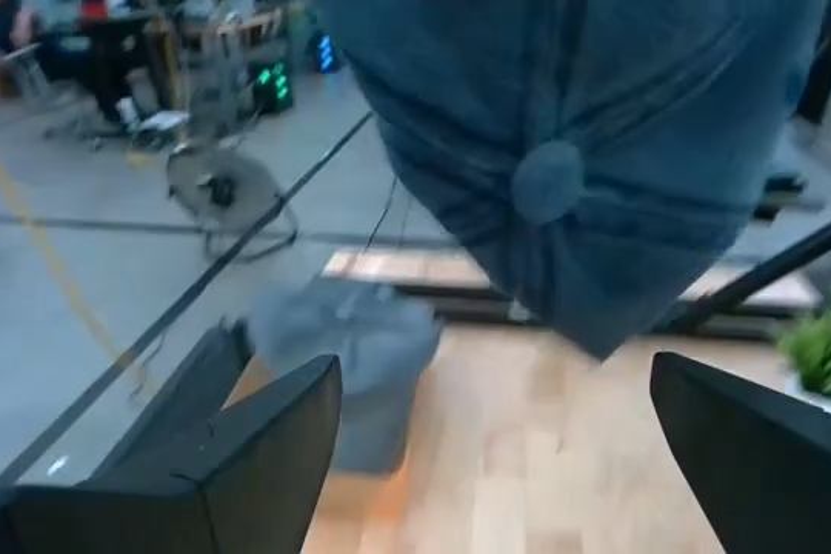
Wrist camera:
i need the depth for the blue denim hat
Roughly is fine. About 10 centimetres.
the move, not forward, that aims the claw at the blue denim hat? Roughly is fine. 2 centimetres to the right; 5 centimetres up.
